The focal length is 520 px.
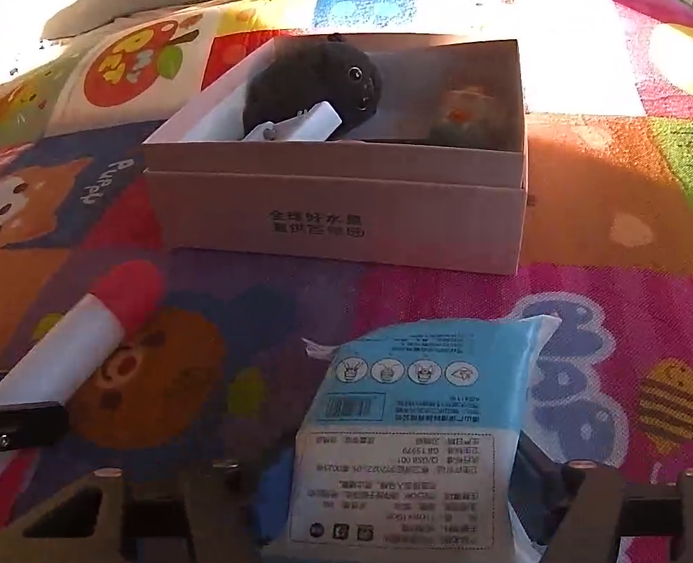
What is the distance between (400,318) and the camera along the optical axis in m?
0.246

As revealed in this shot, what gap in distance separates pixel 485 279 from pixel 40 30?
1.910 metres

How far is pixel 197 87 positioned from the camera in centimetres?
47.7

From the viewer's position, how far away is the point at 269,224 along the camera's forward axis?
0.903 feet

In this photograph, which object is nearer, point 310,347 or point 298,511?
point 298,511

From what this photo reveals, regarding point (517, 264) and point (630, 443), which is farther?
point (517, 264)

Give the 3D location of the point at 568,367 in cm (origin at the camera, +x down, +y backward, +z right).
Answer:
(3.7, -21.3, 9.5)

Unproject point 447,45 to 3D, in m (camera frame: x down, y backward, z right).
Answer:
(-0.178, -0.366, 0.072)

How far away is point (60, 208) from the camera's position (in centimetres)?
37.2

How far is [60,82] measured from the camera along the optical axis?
54.1cm

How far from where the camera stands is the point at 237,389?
22.5 centimetres

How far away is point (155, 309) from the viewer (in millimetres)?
266

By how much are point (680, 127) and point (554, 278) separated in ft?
0.749

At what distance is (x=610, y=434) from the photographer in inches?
7.29

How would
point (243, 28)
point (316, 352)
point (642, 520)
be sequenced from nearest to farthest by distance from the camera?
point (642, 520), point (316, 352), point (243, 28)

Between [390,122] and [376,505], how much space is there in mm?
326

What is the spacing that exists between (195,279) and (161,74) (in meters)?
0.313

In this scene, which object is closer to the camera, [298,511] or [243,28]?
[298,511]

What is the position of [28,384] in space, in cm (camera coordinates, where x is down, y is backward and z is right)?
(4.2, -19.8, -14.0)

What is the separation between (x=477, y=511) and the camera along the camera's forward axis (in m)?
0.096

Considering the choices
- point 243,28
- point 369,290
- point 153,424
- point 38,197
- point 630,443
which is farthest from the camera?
point 243,28

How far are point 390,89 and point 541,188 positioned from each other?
141 mm

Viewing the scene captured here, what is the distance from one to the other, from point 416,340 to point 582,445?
0.103 metres
